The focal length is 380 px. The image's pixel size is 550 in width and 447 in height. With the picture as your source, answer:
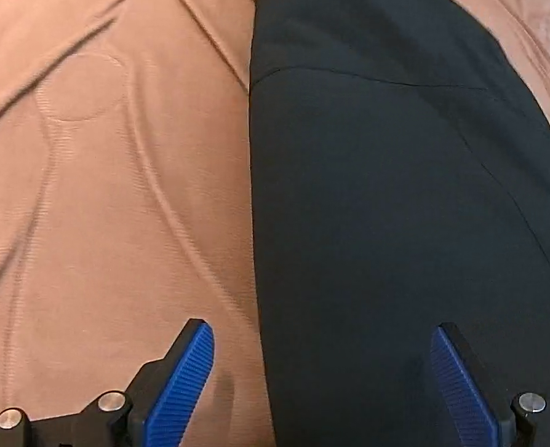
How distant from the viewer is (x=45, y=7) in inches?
7.28

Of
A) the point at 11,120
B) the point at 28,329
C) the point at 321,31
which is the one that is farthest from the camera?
the point at 321,31

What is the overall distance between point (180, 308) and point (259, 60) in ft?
0.436

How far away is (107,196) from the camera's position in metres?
0.172

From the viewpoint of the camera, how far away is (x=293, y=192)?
6.13 inches

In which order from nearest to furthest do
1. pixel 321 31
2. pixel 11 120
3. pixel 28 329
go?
1. pixel 28 329
2. pixel 11 120
3. pixel 321 31

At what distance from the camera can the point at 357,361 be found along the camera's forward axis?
0.129 meters

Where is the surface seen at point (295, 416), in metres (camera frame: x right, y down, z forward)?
(0.006, 0.069, 0.122)

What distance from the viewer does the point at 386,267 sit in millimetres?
148

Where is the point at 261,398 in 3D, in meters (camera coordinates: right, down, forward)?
(-0.008, 0.084, 0.168)

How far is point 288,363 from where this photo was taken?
13.0cm

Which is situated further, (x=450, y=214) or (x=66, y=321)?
(x=450, y=214)

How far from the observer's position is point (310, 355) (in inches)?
5.12

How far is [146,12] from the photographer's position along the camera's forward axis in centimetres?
21.6

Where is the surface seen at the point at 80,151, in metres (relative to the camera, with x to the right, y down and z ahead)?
(-0.100, -0.036, 0.172)

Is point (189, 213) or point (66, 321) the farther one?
point (189, 213)

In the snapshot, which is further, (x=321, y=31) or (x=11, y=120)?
(x=321, y=31)

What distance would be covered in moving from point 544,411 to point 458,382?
0.089 ft

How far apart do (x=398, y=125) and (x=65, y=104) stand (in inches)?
7.03

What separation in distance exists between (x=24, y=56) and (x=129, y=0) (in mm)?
83

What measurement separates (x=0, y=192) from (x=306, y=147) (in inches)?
5.90

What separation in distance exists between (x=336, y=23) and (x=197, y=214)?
13.9cm

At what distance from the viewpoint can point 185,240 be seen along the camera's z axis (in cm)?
18.1
